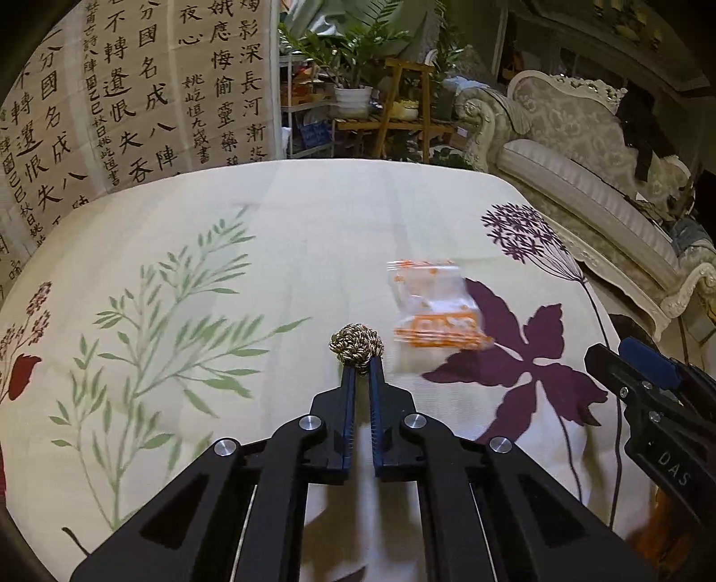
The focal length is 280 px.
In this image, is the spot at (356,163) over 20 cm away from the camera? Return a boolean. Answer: true
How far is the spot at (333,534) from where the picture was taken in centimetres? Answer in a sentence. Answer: The depth is 8.5 cm.
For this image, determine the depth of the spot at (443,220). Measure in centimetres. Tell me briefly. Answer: About 23.2 cm from the camera.
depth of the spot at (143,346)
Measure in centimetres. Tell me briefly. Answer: 13.3 cm from the camera.
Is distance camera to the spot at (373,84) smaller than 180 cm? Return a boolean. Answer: true
